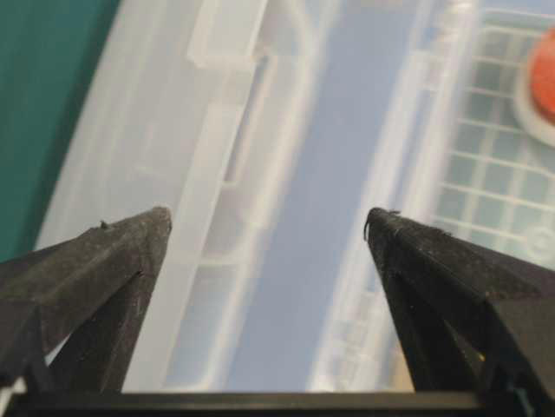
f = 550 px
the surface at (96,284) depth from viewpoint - 113 mm.
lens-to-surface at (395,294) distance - 143 mm.
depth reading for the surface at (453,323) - 105 mm.
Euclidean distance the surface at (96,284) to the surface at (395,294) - 75 mm.
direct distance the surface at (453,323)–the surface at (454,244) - 25 mm.
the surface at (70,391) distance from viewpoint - 122 mm.
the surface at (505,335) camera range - 88 mm.
